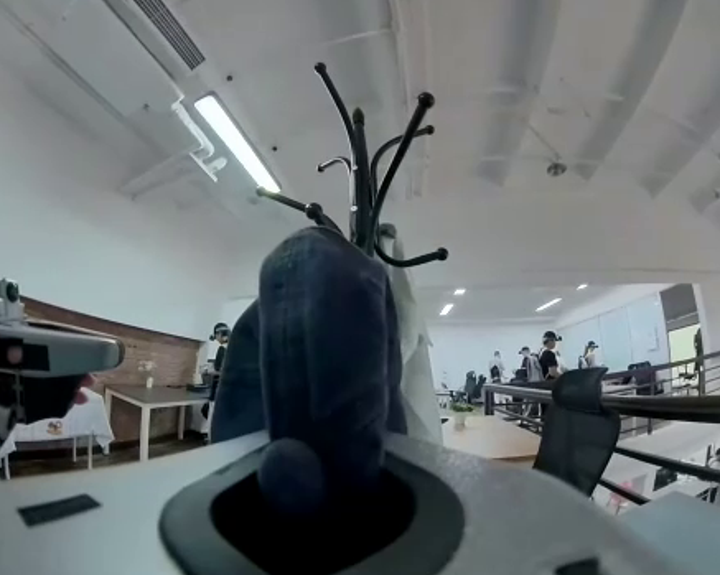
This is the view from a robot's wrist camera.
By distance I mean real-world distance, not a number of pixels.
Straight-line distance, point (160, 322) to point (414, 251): 3.31 m.
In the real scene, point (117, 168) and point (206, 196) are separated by 1.14 m, point to point.
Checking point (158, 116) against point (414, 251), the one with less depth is point (158, 116).
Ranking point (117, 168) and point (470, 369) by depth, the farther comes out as point (470, 369).
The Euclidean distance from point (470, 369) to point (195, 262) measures 5.22 m.
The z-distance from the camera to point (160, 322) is 2.38 m.
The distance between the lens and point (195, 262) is 2.96 m.
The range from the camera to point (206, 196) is 2.76 m.
